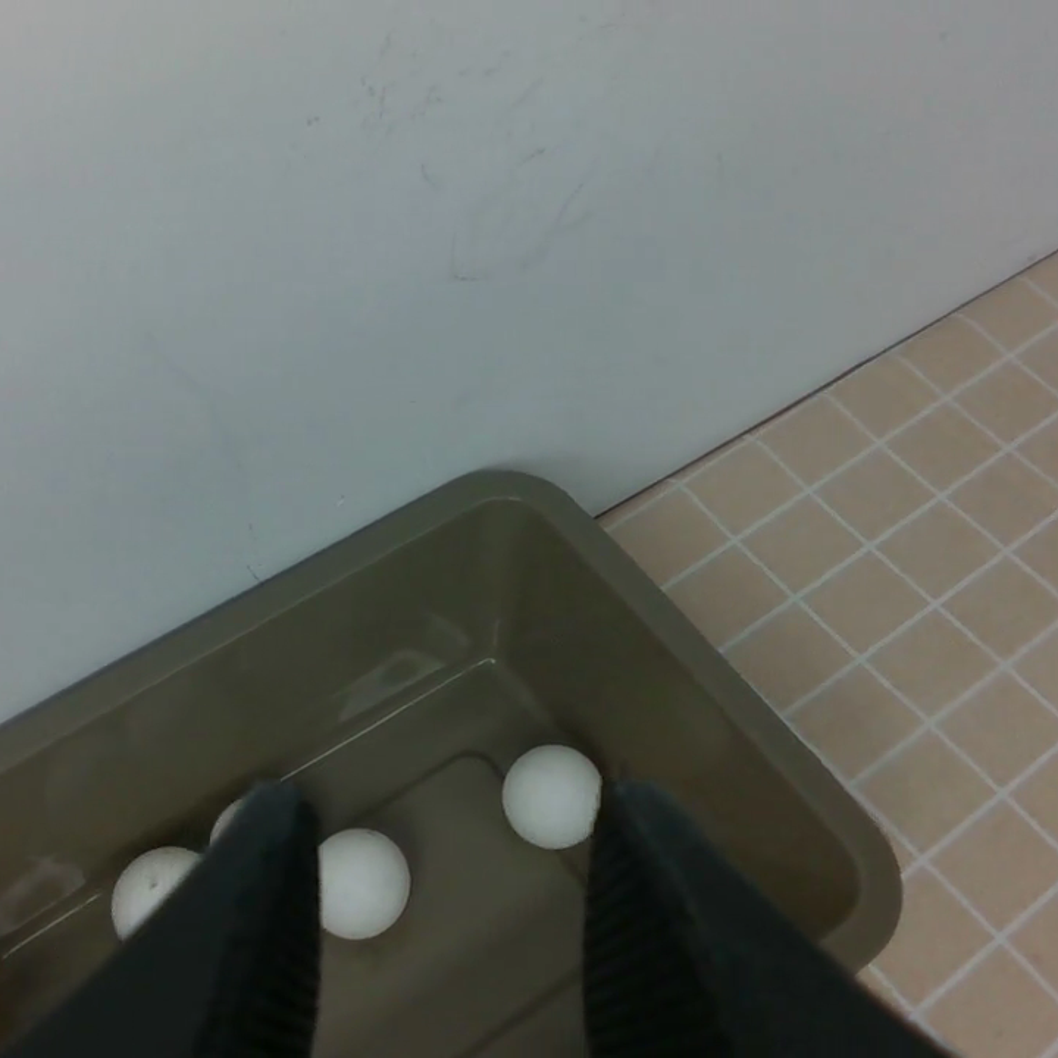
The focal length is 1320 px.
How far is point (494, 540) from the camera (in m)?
0.541
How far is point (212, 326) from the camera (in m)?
0.391
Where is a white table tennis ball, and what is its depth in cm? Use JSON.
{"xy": [548, 791], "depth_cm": 51.7}
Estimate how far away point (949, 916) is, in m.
0.524
